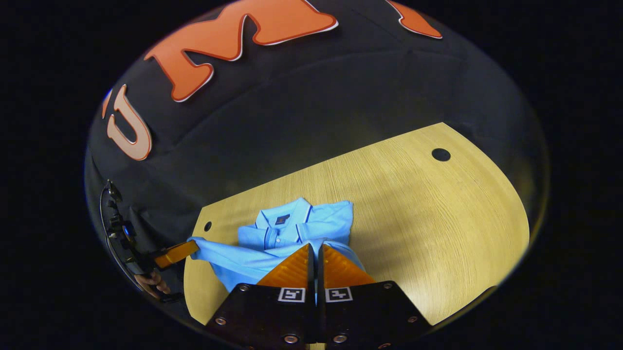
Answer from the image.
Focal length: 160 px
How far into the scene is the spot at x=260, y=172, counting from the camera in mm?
469 millimeters
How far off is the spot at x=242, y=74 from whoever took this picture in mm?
200 millimeters
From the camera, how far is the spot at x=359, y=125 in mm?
361 millimeters
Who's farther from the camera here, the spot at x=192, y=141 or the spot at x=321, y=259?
the spot at x=192, y=141
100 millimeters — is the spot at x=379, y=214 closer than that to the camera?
nope
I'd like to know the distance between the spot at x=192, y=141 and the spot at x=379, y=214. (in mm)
483 millimeters
